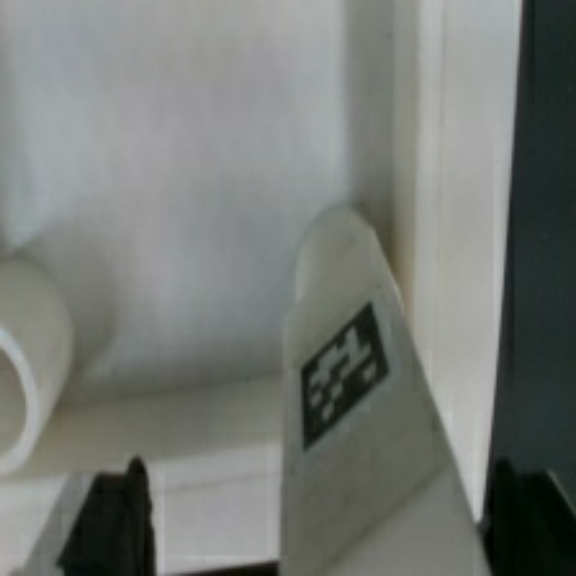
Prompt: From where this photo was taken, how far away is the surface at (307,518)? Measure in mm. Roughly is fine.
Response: Approx. 76 mm.

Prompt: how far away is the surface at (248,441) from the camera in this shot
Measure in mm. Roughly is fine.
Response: Approx. 137 mm.

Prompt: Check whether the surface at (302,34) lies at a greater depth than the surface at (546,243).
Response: No.

